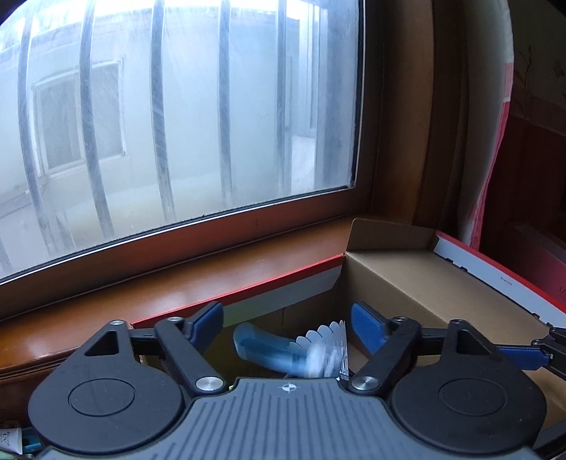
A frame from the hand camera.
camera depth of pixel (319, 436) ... 4.2 cm
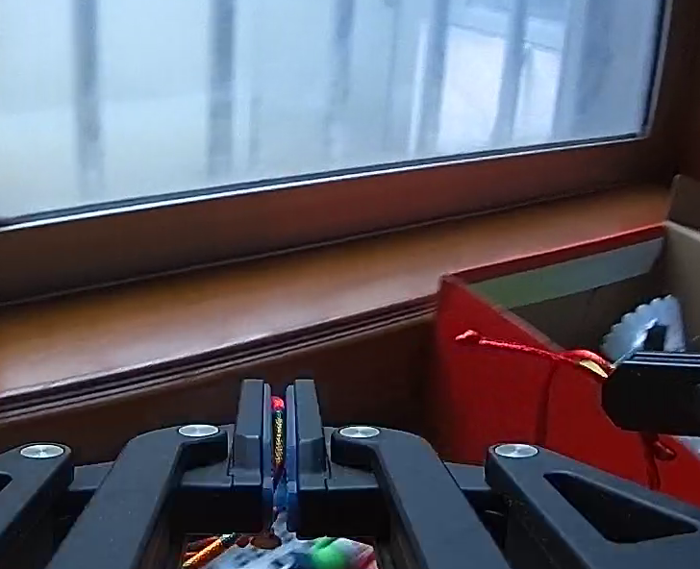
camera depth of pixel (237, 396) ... 39.5 cm
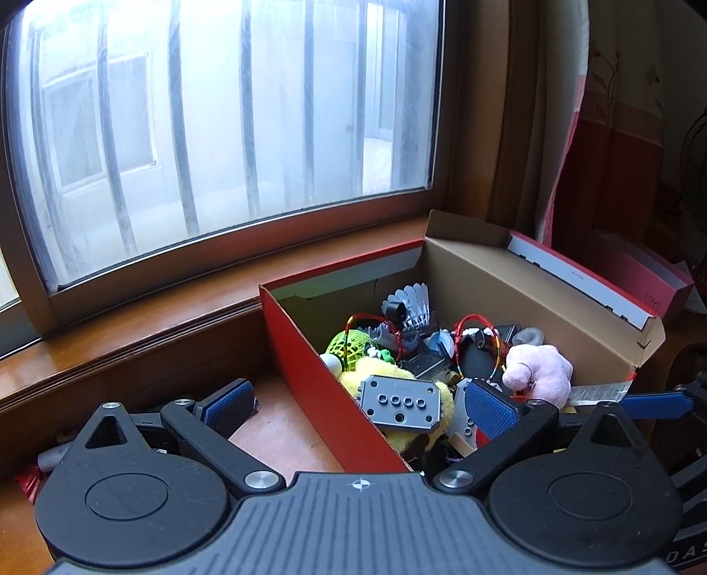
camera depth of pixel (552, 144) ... 54.2 cm
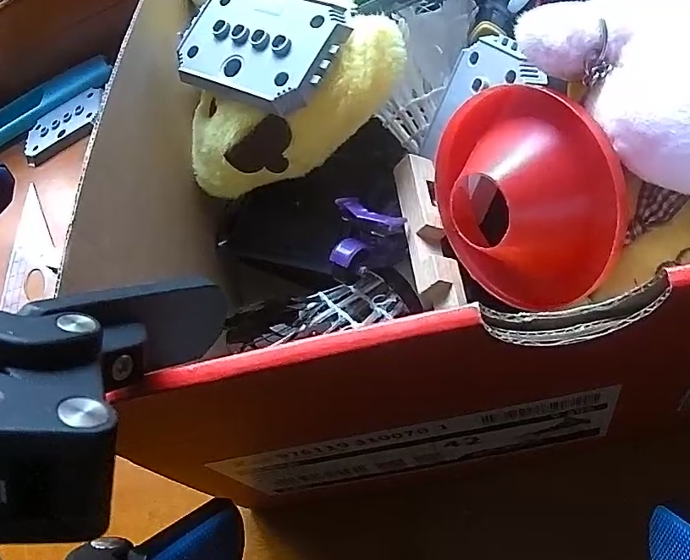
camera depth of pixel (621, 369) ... 13.9 cm
